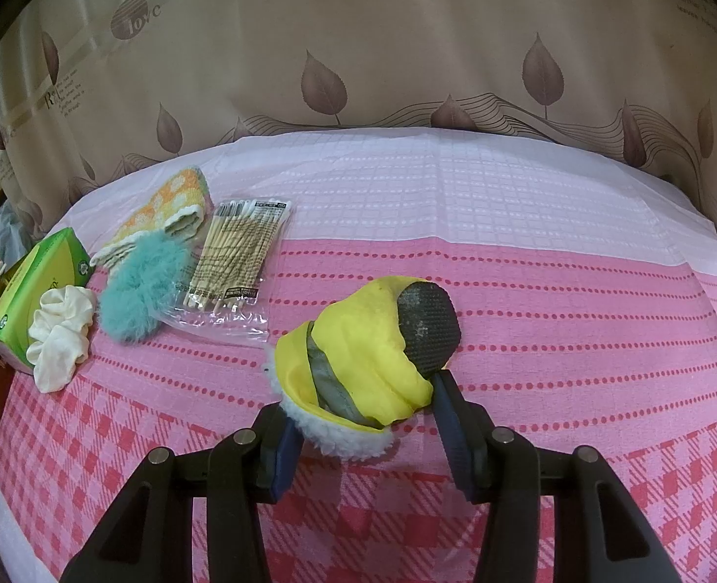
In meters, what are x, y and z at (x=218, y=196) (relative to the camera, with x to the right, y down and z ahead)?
(-0.139, -0.094, 0.266)

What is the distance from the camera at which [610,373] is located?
4.23 inches

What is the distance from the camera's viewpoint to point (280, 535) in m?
0.085

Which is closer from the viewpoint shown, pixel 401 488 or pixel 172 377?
pixel 401 488

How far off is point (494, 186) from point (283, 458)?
23.7 centimetres

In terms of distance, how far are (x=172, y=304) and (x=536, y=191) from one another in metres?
0.284

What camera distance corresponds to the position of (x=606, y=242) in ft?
0.547

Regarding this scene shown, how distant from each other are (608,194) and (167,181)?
0.405m

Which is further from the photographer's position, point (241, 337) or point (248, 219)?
point (248, 219)

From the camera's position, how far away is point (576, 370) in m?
0.113

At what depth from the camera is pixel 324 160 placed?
0.278 metres

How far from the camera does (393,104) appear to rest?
29.4cm

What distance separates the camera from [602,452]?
85mm

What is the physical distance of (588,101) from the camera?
22.6cm

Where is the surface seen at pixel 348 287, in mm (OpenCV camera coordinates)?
(-6, -2, 165)

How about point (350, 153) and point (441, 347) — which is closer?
point (441, 347)

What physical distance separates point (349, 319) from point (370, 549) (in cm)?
8.6
